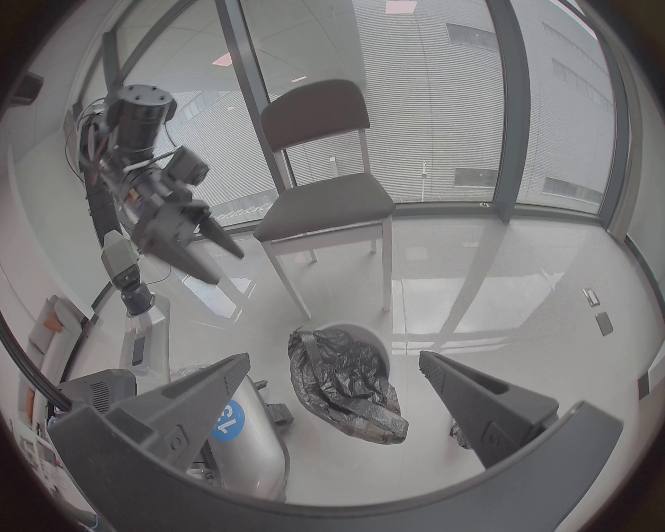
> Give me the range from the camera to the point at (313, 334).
16.4 in from the camera.
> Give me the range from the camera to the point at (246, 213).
55.8 in from the camera.
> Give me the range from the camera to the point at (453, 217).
41.4 in from the camera.
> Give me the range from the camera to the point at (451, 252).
33.0 in from the camera.
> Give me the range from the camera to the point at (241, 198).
52.0 in from the camera.
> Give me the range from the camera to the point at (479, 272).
27.8 in from the camera.
